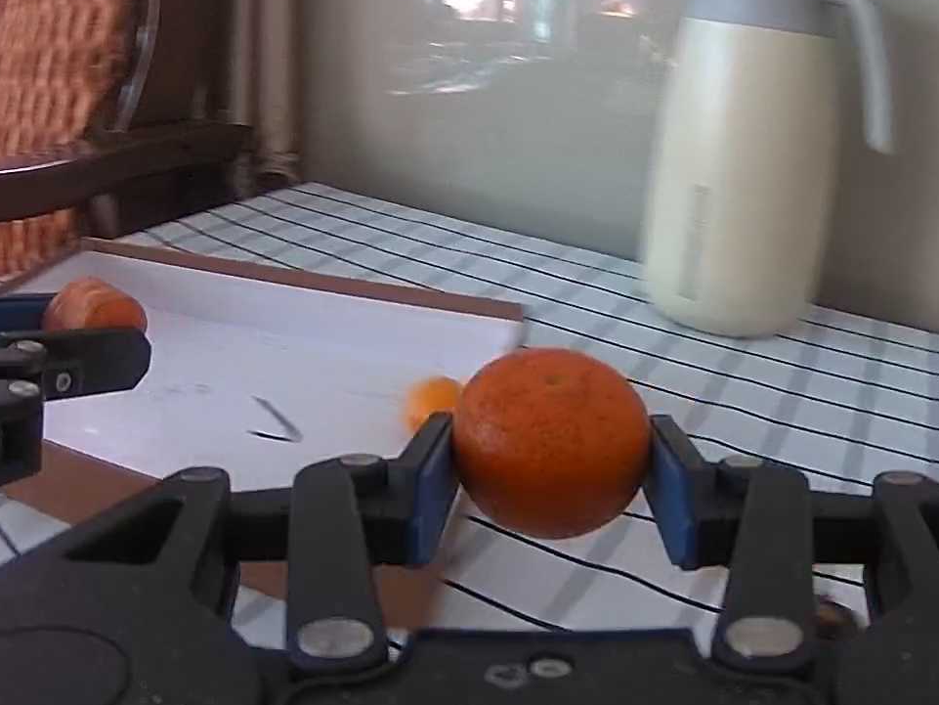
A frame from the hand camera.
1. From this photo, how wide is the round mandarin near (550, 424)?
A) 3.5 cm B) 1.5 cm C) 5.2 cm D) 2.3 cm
A) 3.5 cm
